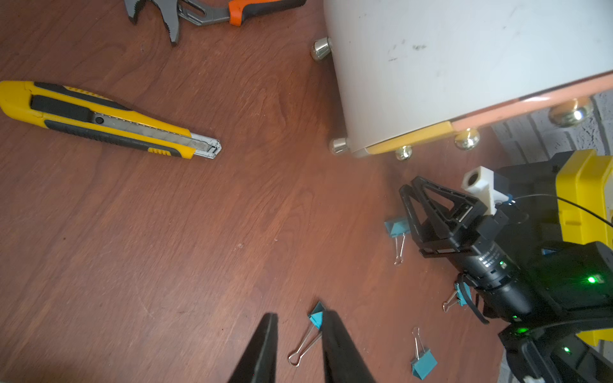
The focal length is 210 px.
Turned a quarter turn clockwise, would the yellow utility knife located at (67,109) sit above the teal binder clip located at (397,226) in the picture?
Answer:
Yes.
To slide the teal binder clip located at (397,226) away from the yellow utility knife located at (67,109), which way should I push it, left or right, from the camera's view?
Answer:
Right.
